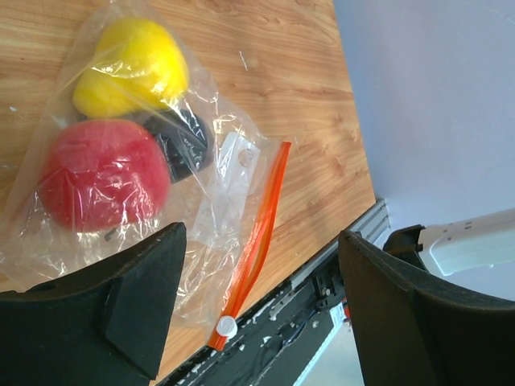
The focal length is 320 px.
From the camera's view, to which side is the gripper displaced from the yellow fruit at (137, 72), left or right?
Right.
In a camera coordinate system whose z axis points into the scene, would the orange zip strip at (253, 259) sit at a lower z than the red fruit at (106, 177)?
No.
Were the orange zip strip at (253, 259) and the red fruit at (106, 177) swapped, would the camera then see the orange zip strip at (253, 259) to the right or left of the red fruit at (106, 177)?
Left.
Would lifting the bag at (140, 149) straight up in the picture leave it on the right side of the image?
No.
Scanning the picture right to left like Arabic text, which would you reach first, the yellow fruit at (137, 72) or the orange zip strip at (253, 259)?
The orange zip strip.
Someone ordered these by distance from the lens, farthest first: the red fruit at (106, 177), then the orange zip strip at (253, 259). Is that correct or wrong?
Wrong.
